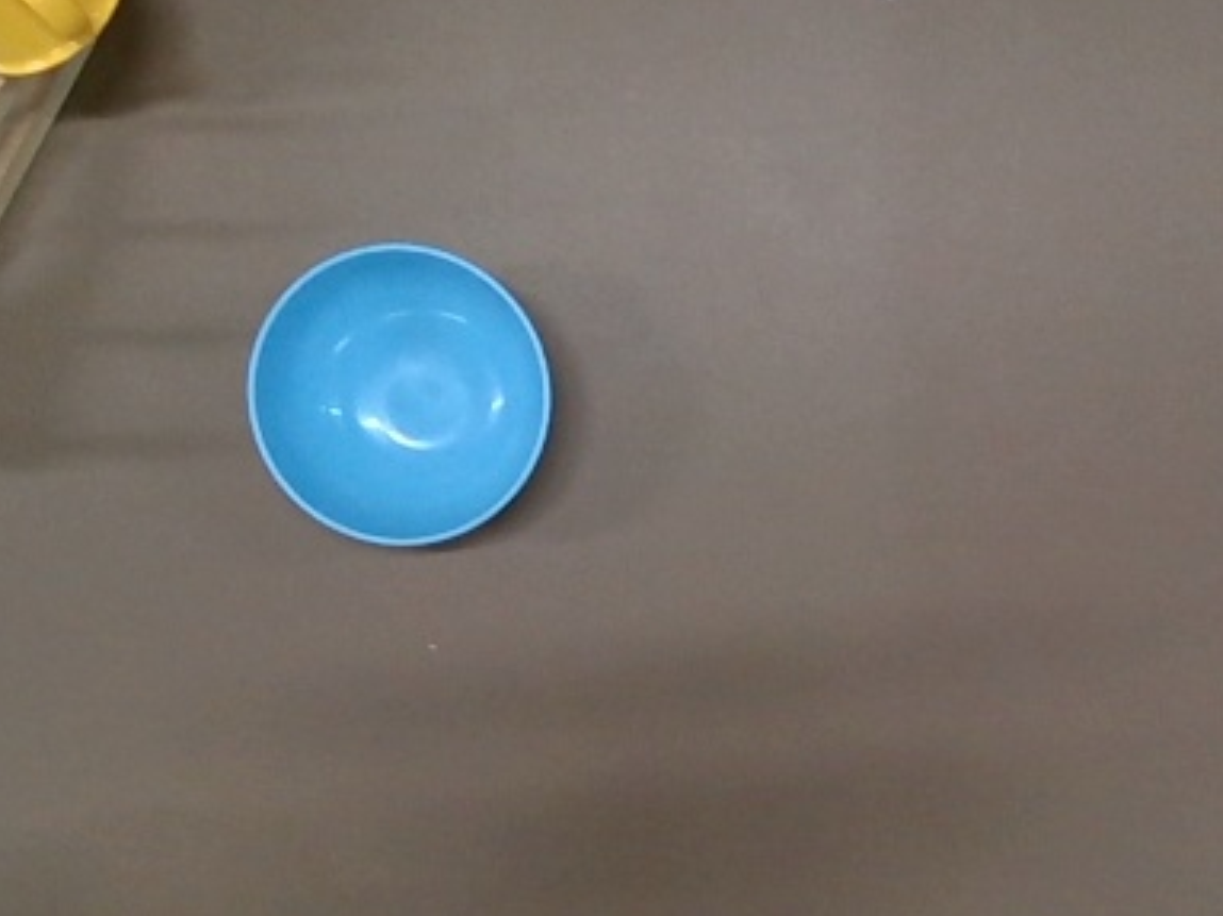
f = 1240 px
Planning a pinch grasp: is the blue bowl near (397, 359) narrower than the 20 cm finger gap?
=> Yes.
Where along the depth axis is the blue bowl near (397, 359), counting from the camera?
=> Roughly 23.1 in.
